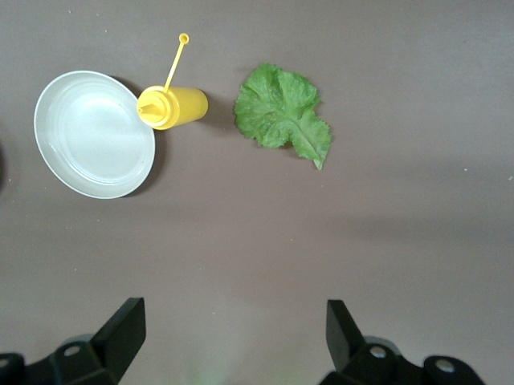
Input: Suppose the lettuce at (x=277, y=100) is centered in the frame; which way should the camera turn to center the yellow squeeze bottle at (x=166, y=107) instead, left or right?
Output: left
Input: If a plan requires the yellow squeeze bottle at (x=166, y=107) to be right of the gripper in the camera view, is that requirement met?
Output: no
